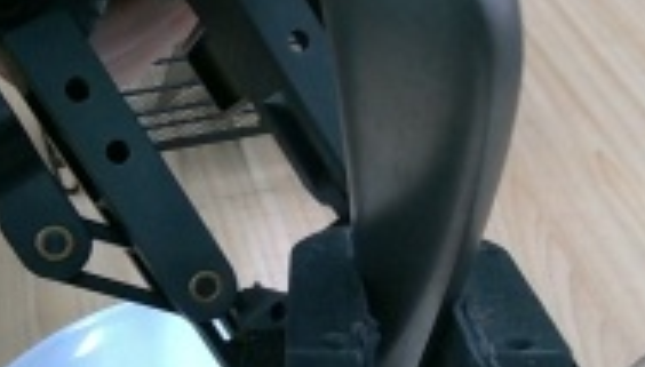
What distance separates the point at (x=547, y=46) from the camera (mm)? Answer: 478 millimeters.
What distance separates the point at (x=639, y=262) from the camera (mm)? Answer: 359 millimeters.
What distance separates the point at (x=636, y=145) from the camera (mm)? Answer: 416 millimeters.
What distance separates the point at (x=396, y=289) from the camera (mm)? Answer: 86 millimeters.
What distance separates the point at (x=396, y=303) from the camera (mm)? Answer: 87 millimeters.
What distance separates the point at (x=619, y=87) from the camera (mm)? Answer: 452 millimeters.
